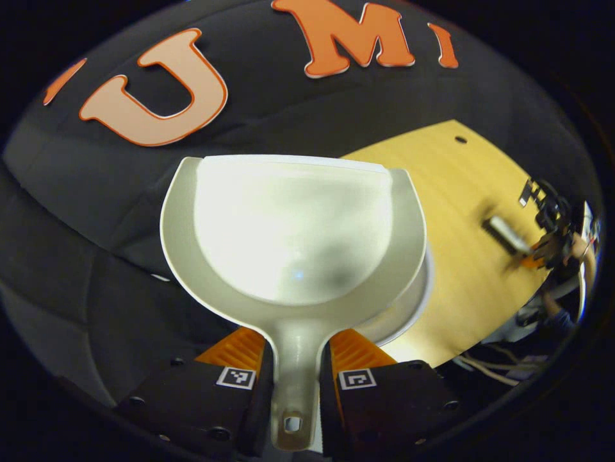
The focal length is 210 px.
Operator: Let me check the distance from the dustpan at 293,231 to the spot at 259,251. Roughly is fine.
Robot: They're about 3 centimetres apart.
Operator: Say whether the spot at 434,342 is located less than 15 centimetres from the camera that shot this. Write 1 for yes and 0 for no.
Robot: 0
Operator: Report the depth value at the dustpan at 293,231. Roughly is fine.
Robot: It's about 14 centimetres away.
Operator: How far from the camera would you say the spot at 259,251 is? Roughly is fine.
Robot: About 14 centimetres.
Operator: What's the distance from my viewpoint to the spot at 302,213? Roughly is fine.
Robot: 15 centimetres.
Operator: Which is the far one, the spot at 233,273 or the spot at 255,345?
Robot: The spot at 233,273 is the more distant one.
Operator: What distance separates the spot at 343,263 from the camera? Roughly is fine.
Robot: Estimated at 14 centimetres.
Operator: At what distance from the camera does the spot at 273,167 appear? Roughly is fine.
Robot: The camera is 14 centimetres from the spot at 273,167.
